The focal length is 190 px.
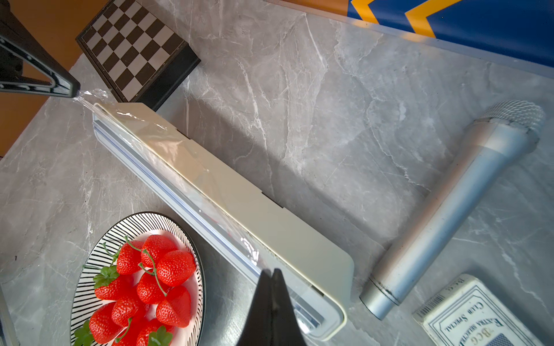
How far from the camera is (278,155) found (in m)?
0.283

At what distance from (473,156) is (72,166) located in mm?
647

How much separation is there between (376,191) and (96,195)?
0.472m

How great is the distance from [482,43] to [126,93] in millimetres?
558

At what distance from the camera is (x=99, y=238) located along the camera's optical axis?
33.3cm

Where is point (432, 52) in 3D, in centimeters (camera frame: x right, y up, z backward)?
(21.7, 14.6, -26.1)

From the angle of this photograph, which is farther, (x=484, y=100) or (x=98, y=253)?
(x=98, y=253)

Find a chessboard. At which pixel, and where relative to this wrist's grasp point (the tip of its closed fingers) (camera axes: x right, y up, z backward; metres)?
[132,50], offset (-0.277, 0.270, -0.291)

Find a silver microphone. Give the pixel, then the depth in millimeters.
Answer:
(449, 210), 182 millimeters

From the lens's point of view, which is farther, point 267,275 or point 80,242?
point 80,242

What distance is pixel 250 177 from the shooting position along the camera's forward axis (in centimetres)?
28.6

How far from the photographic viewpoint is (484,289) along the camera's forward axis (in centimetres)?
17.3

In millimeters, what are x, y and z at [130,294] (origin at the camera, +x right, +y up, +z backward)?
(-179, -150, -247)

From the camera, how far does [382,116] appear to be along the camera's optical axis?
25.6cm

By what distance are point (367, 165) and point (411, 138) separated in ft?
0.201

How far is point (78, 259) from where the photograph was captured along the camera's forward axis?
33.4cm

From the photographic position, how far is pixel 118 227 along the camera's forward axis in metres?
0.280

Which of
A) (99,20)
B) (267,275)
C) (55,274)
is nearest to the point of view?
(267,275)

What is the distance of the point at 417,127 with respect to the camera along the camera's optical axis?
241 millimetres
